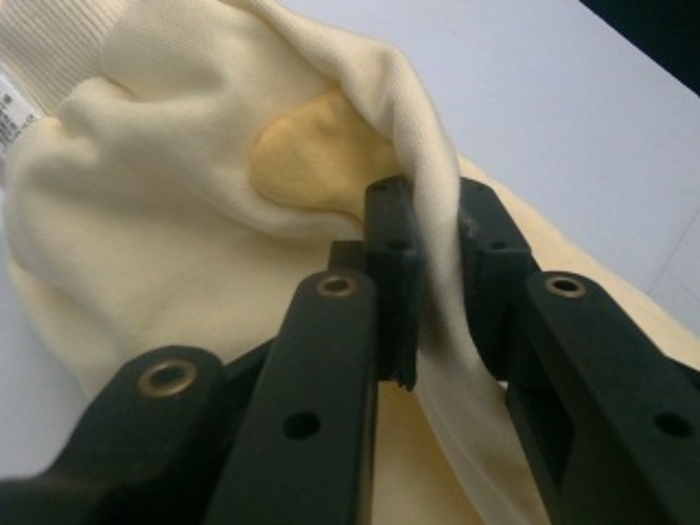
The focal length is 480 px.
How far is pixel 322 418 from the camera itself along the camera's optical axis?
5.5 centimetres

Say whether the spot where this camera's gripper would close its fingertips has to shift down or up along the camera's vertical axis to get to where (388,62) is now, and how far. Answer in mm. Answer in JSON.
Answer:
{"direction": "up", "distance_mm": 42}

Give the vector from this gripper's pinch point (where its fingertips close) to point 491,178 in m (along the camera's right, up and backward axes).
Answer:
(0.064, 0.042, -0.149)

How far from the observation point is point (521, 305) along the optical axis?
8.0 cm

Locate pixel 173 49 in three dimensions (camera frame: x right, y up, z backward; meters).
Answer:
(-0.043, 0.052, -0.120)

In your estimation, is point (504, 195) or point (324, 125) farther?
point (504, 195)

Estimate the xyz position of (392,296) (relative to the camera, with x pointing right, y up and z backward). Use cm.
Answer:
(0.8, -0.6, -8.8)

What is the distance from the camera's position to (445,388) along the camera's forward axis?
0.097 m

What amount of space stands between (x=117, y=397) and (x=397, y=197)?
0.218ft

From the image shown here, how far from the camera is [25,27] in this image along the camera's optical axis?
5.00 inches

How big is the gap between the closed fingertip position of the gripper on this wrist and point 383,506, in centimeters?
9.8

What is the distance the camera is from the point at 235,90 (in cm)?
11.8

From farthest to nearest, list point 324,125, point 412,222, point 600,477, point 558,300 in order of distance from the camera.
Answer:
point 324,125 > point 412,222 > point 558,300 > point 600,477

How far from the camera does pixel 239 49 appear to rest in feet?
0.389

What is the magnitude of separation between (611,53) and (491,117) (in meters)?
0.185

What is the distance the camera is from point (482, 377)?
0.298 ft

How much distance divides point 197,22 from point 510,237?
91mm

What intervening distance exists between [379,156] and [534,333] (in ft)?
0.216

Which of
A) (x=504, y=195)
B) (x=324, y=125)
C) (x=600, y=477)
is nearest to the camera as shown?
(x=600, y=477)

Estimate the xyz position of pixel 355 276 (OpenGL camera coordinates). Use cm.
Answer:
(0.1, -0.2, -8.4)

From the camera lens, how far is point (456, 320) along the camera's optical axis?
9.3 cm

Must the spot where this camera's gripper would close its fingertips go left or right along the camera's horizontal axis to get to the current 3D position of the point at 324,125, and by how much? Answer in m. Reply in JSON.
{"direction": "left", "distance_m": 0.020}

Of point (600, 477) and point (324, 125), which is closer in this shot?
point (600, 477)

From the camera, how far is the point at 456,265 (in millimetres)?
96

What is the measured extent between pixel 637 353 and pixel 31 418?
163mm

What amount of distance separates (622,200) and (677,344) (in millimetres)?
102

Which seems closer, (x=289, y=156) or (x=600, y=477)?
(x=600, y=477)
